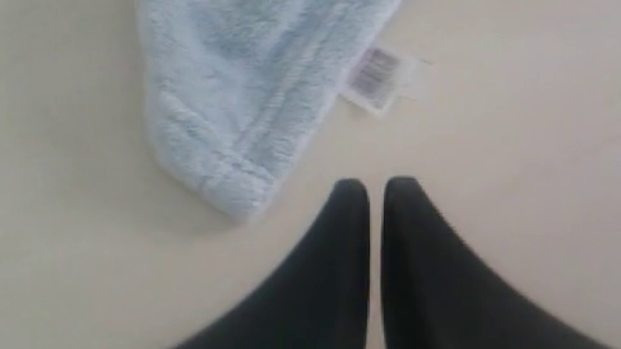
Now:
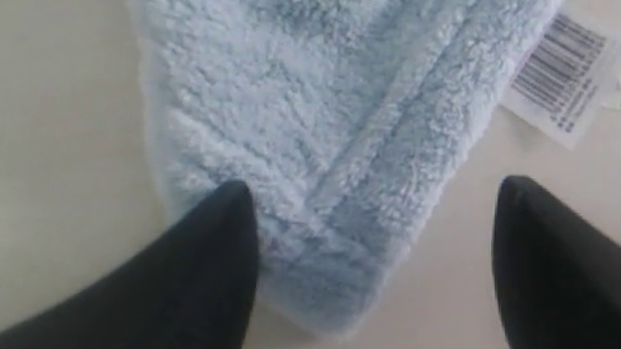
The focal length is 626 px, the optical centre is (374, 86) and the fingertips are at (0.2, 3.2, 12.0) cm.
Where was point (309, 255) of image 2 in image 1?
[235, 172]
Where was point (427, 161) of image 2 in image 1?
[300, 121]
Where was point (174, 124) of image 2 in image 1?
[161, 98]
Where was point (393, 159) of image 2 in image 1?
[282, 122]
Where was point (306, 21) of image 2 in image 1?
[233, 50]
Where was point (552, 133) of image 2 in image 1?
[370, 109]
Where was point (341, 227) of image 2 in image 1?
[252, 159]
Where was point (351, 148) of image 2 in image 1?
[258, 117]
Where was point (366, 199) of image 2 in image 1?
[267, 143]
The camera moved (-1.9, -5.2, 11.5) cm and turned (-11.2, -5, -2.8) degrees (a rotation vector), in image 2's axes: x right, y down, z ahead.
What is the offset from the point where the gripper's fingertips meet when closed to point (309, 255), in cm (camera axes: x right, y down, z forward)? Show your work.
Match in image 1: (235, 172)
Lens distortion: small
Corrected for the turn = (235, 172) rotated by (11.2, 5, 2.8) degrees = (291, 43)
Shift in y = 43 - 255 = -212 px
Pixels from centre = 43 - 86 = -43 px
Depth = (focal length × move down - pixels from centre × move ahead) / shift = (626 × (-5.2) - (-43) × 11.5) / (-212) = (-3255.2 - (-494.5)) / (-212) = -2760.7 / (-212) = 13.0 cm
Right of the camera = (x - centre x) × depth / focal length = (309 - 374) × 13.0 / 626 = -1.3 cm
Down from the camera = (y - centre y) × depth / focal length = (255 - 86) × 13.0 / 626 = 3.5 cm
Offset = (right, down, depth) - fingertips = (-1.3, 3.5, 13.0) - (0.2, 3.2, 12.0) = (-1.5, 0.3, 1.0) cm
If I closed now, would that point be between the fingertips? maybe
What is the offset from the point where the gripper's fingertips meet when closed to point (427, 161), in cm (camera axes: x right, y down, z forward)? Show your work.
Match in image 1: (300, 121)
Lens distortion: small
Corrected for the turn = (300, 121) rotated by (11.2, 5, 2.8) degrees = (356, -4)
Shift in y = -4 - 161 = -165 px
Pixels from centre = -4 - 86 = -90 px
Depth = (focal length × move down - pixels from centre × move ahead) / shift = (626 × (-5.2) - (-90) × 11.5) / (-165) = (-3255.2 - (-1035)) / (-165) = -2220.2 / (-165) = 13.5 cm
Right of the camera = (x - centre x) × depth / focal length = (427 - 374) × 13.5 / 626 = 1.1 cm
Down from the camera = (y - centre y) × depth / focal length = (161 - 86) × 13.5 / 626 = 1.6 cm
Offset = (right, down, depth) - fingertips = (1.1, 1.6, 13.5) - (0.2, 3.2, 12.0) = (0.9, -1.6, 1.5) cm
If I closed now, would that point be between the fingertips? no
